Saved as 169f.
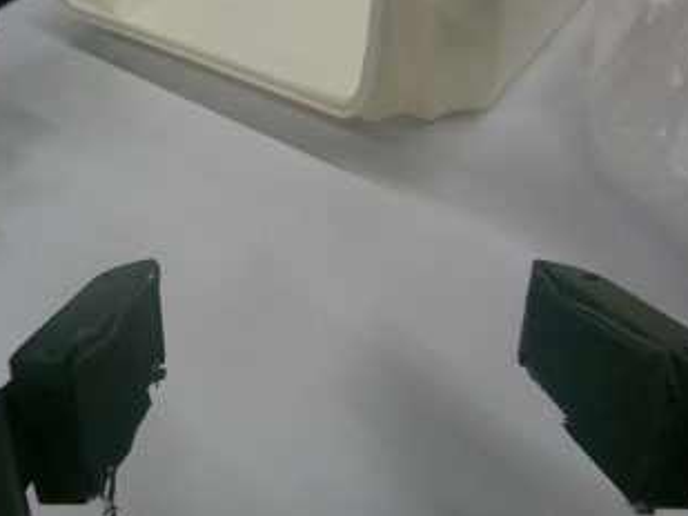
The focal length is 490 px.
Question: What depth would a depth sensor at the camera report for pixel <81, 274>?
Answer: It's about 191 mm away.

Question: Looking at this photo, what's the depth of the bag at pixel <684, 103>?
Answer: Estimated at 125 mm.

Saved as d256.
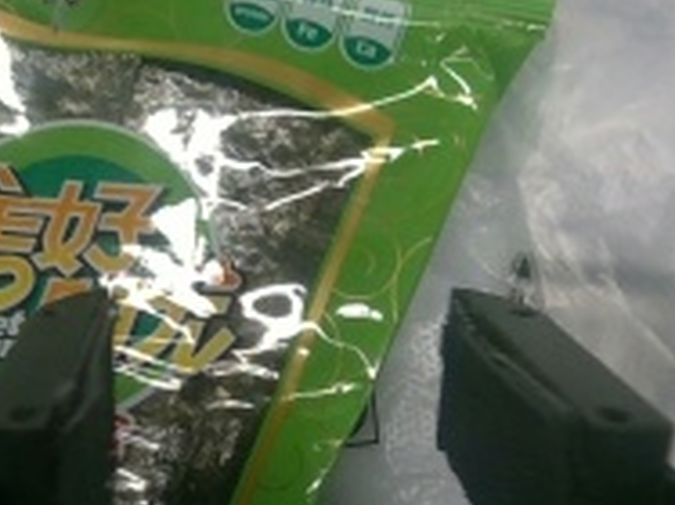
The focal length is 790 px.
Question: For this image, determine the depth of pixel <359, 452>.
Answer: 126 mm or so.

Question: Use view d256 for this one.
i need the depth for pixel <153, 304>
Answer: That's 120 mm.

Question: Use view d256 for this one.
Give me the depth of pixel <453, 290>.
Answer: Depth: 123 mm.

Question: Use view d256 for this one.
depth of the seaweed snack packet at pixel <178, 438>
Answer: 114 mm from the camera.

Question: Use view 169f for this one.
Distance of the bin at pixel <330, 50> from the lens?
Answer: 245 mm or so.

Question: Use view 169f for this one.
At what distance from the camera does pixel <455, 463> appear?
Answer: 136 mm or so.

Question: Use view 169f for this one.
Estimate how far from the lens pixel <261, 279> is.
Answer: 178 mm or so.

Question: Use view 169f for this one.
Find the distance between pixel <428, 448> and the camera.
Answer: About 139 mm from the camera.

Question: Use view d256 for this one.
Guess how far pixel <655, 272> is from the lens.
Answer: Pixel <655, 272> sits about 128 mm away.

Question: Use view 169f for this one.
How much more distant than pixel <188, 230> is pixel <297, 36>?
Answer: The gap is 61 mm.

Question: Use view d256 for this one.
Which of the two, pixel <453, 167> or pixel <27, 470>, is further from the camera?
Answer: Pixel <453, 167> is more distant.

